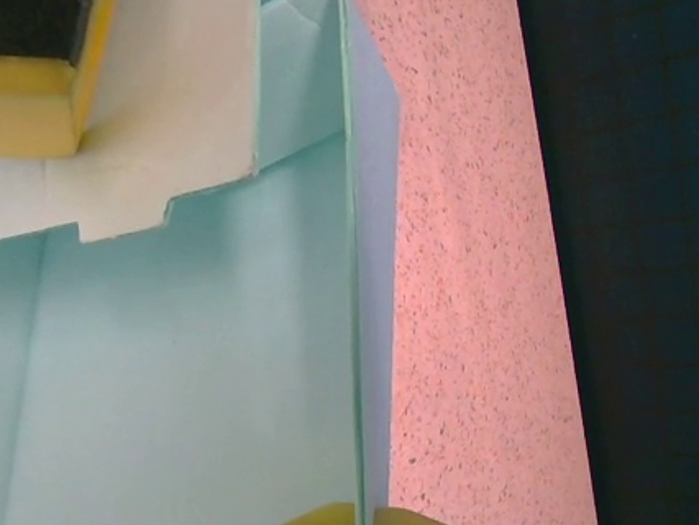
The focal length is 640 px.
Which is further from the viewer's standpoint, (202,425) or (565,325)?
(565,325)

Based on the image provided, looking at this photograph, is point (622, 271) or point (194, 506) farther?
point (622, 271)

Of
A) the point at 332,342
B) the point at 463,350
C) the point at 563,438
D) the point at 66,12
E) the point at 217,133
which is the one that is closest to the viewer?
the point at 66,12

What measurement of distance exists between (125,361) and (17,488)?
1.64 inches

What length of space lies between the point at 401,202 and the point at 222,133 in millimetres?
236

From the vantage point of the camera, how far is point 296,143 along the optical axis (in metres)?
0.126

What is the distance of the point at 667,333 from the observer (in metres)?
0.489

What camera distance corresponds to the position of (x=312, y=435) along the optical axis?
4.63 inches

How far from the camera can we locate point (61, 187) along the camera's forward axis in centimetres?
10.2

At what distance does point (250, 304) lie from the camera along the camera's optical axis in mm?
129

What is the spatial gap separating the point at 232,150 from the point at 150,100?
0.69 inches

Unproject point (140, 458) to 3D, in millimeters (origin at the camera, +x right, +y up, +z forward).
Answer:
(-44, -41, 133)

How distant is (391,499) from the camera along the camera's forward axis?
0.288 meters

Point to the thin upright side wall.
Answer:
(358, 310)

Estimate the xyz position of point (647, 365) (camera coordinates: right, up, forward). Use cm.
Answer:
(23.6, -8.1, 50.1)

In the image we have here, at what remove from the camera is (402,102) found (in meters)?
0.334

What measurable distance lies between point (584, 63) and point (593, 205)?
4.26 inches

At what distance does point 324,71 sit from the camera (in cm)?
11.2
